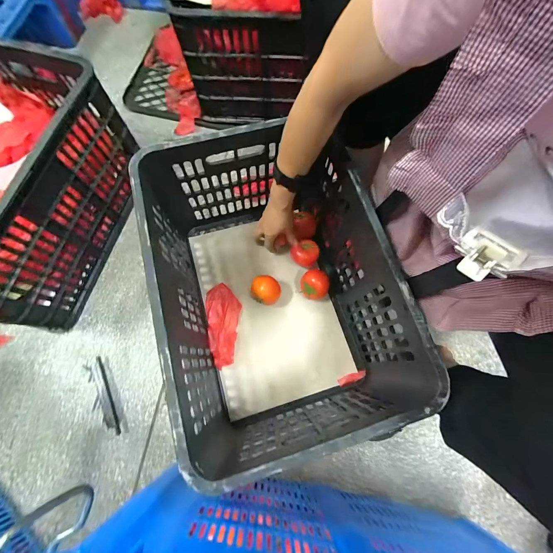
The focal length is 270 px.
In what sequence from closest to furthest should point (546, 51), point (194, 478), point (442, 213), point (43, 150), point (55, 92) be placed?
1. point (546, 51)
2. point (442, 213)
3. point (194, 478)
4. point (43, 150)
5. point (55, 92)

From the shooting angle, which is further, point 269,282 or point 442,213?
point 269,282

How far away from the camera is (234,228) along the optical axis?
2.186 ft

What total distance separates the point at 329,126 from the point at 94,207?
0.53 m

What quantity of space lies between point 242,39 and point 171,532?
826mm

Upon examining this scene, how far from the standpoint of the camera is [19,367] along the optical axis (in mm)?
589

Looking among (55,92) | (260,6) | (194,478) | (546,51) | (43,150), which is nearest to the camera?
(546,51)

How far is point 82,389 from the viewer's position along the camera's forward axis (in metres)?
0.57

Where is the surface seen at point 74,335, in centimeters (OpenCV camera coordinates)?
(-45.1, 13.2, 60.5)

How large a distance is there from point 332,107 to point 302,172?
112 mm

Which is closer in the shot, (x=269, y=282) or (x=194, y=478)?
(x=194, y=478)

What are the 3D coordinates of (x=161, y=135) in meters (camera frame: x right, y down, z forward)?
(-0.331, -0.406, 0.775)

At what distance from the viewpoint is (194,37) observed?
571 mm

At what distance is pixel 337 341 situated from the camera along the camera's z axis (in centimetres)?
61.8

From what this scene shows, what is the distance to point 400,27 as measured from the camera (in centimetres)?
21.2

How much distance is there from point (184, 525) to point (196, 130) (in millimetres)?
849

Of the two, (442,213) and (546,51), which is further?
(442,213)

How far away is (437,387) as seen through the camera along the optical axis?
34.5 centimetres

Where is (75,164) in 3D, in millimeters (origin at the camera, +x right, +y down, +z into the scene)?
(-384, -215, 516)

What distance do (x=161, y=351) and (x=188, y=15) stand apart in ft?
2.06

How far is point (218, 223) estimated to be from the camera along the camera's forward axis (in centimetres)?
68.0

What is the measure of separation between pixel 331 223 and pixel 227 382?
40.5 centimetres

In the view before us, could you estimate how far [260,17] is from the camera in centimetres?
51.4
